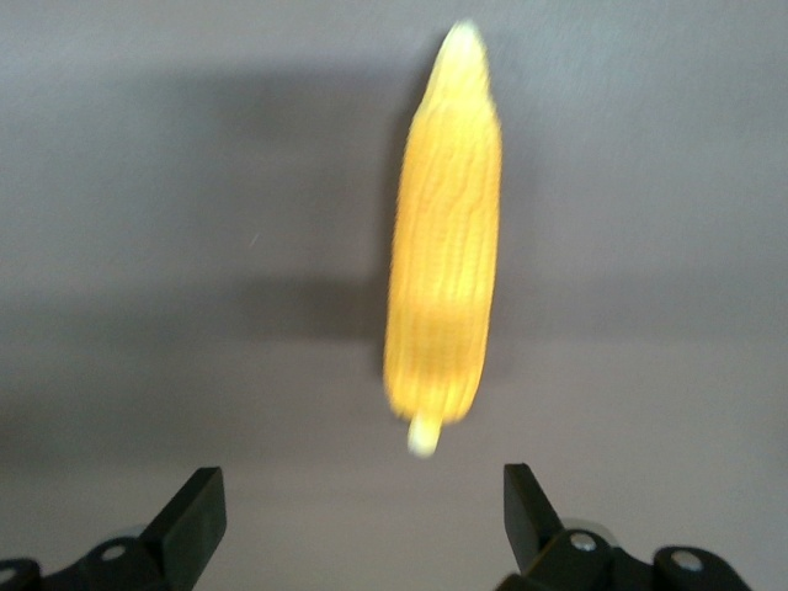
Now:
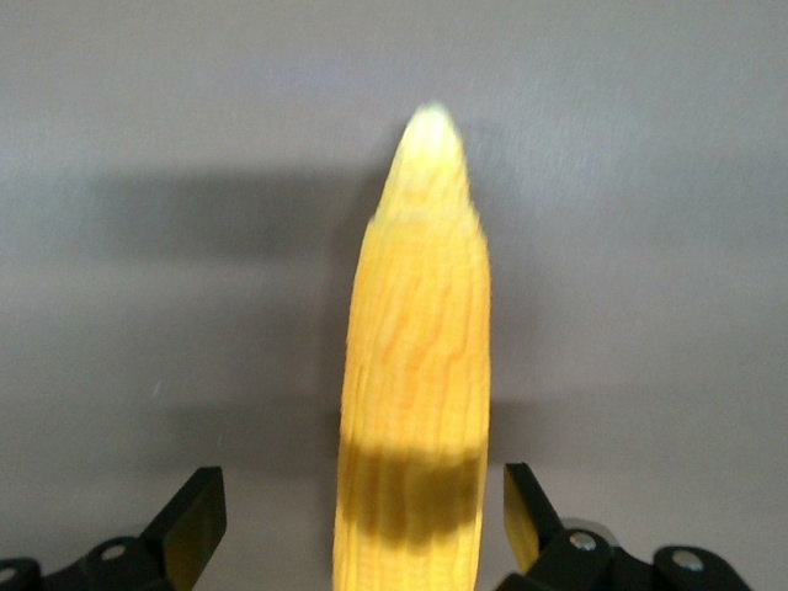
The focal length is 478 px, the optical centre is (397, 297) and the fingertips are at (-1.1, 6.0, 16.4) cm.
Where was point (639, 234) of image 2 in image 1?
[617, 122]
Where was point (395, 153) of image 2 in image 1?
[436, 58]
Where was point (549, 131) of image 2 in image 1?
[552, 38]
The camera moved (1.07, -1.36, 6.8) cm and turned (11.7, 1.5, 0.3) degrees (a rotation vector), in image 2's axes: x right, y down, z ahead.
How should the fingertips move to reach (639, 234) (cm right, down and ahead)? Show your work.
Match in image 1: (617, 122)
Lens distortion: small
With the camera's turn undone = (617, 122) rotated by (-11.7, -1.5, -0.3) degrees = (591, 227)
Disparity in x = 591 - 639 = -48 px
Pixels from centre = 591 - 397 = 194 px
Depth = (focal length * move right - pixels from centre * move ahead) / disparity = (478 * 1.07 - 194 * 6.8) / (-48) = (511.46 - 1319.2) / (-48) = -807.74 / (-48) = 16.8 cm
Right of the camera = (x - centre x) * depth / focal length = (639 - 397) * 16.8 / 478 = 8.5 cm
Down from the camera = (y - centre y) * depth / focal length = (234 - 297) * 16.8 / 478 = -2.2 cm
Offset = (right, down, depth) - fingertips = (8.5, -2.2, 16.8) - (-1.1, 6.0, 16.4) = (9.6, -8.2, 0.4) cm
Would closing now pinch that exact spot? no
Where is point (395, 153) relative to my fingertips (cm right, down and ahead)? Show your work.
Match in image 1: (436, 58)
Lens distortion: small
With the camera's turn undone = (436, 58) rotated by (-11.7, -1.5, -0.3) degrees = (420, 170)
Disparity in x = 420 - 395 = 25 px
Pixels from centre = 420 - 397 = 23 px
Depth = (focal length * move right - pixels from centre * move ahead) / disparity = (478 * 1.07 - 23 * 6.8) / 25 = (511.46 - 156.4) / 25 = 355.06 / 25 = 14.2 cm
Right of the camera = (x - centre x) * depth / focal length = (395 - 397) * 14.2 / 478 = -0.1 cm
Down from the camera = (y - centre y) * depth / focal length = (153 - 297) * 14.2 / 478 = -4.3 cm
Offset = (right, down, depth) - fingertips = (-0.1, -4.3, 14.2) - (-1.1, 6.0, 16.4) = (1.0, -10.3, -2.2) cm
Would closing now pinch that exact spot? no
